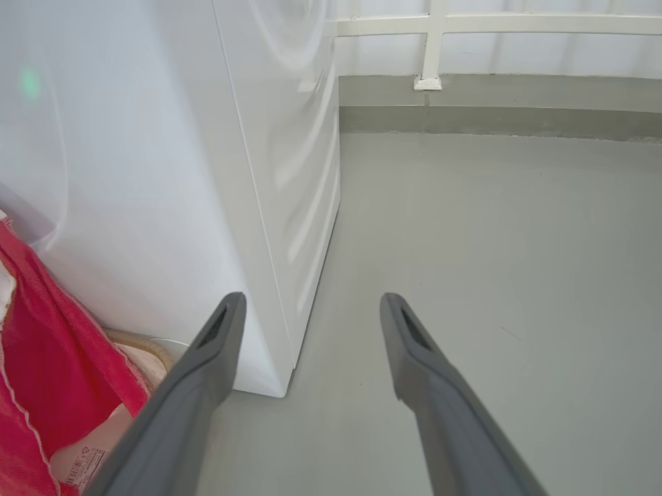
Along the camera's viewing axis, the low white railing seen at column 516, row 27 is 93.5 centimeters out.
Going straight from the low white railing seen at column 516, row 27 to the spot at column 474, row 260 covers 70.1 centimeters.
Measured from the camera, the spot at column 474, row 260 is 62.3 centimeters away.
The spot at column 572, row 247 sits 63.9 centimeters from the camera.
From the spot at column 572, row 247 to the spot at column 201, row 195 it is 67.1 centimeters.
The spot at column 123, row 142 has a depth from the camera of 18.7 centimeters.
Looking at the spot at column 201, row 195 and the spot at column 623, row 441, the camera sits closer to the spot at column 201, row 195.
